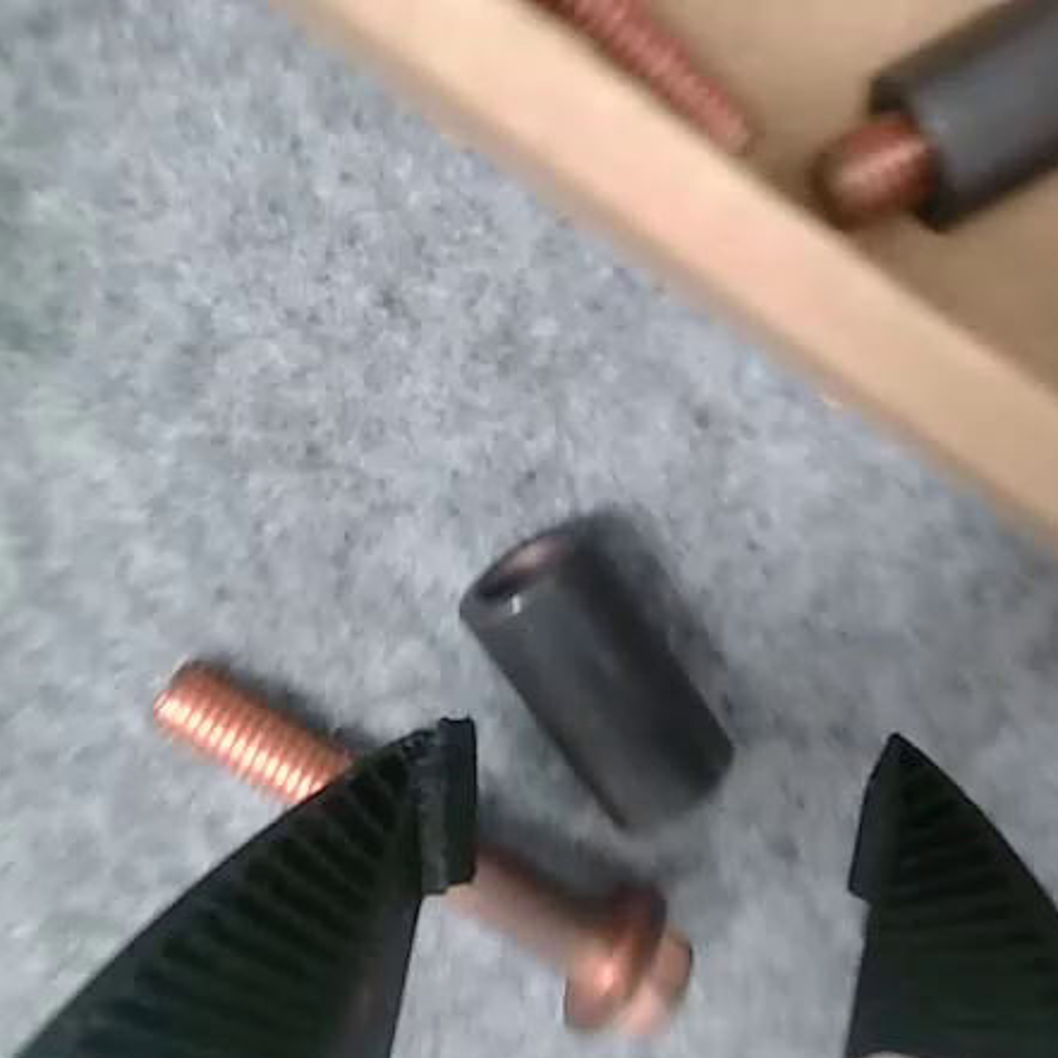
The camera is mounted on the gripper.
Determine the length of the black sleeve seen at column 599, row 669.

3.7 cm

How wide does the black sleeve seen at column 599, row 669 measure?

1.8 cm

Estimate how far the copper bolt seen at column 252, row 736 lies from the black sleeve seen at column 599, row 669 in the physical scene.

4.3 cm

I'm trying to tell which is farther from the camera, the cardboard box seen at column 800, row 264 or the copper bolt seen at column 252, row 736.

The copper bolt

